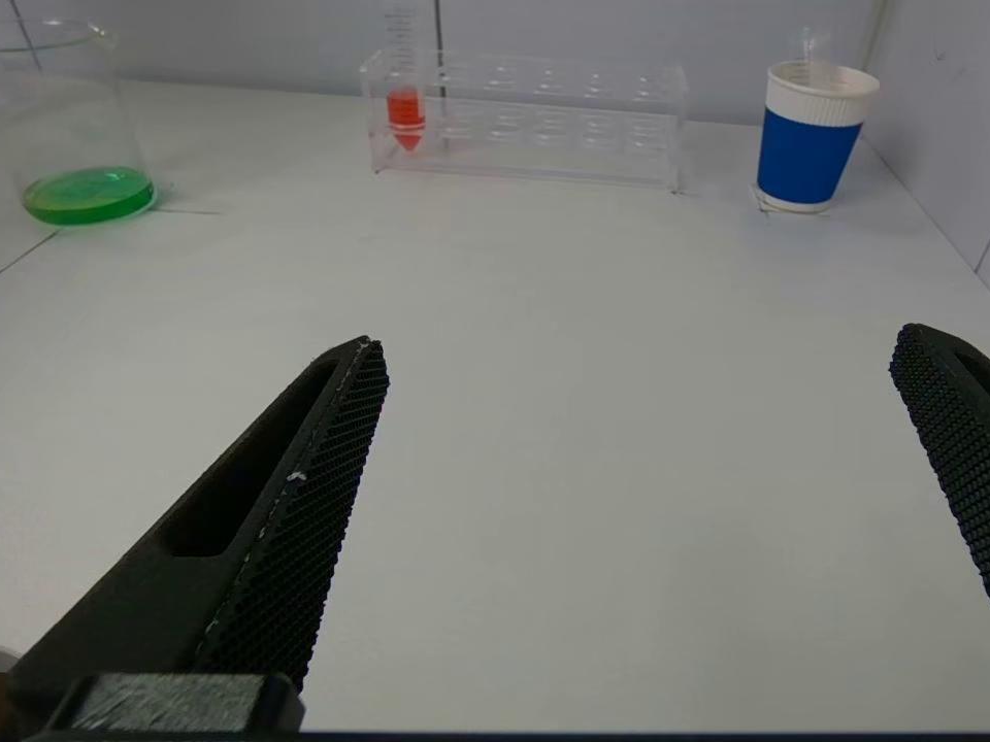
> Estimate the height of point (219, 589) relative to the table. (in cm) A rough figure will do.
15 centimeters
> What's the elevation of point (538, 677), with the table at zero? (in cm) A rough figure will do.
0 centimeters
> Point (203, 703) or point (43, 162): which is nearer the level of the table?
Point (43, 162)
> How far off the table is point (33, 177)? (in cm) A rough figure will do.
3 centimeters
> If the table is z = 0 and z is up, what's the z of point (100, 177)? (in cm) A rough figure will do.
3 centimeters
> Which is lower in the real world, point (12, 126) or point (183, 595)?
Point (12, 126)
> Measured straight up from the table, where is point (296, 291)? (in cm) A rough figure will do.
0 centimeters
